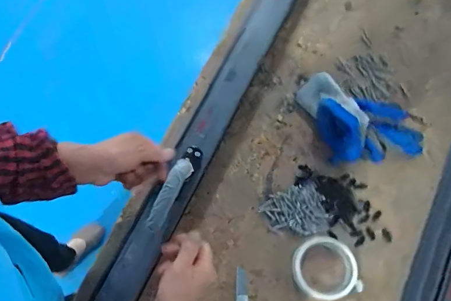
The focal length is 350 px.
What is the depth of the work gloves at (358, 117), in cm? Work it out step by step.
Edges: (295, 94), (422, 153)
Actual span ≈ 23.6 cm
Span in the image = √((422 − 295)² + (153 − 94)²) = 140 px
Distance = focal length × actual span / span in the image = 350 × 23.6 / 140 = 59.0 cm
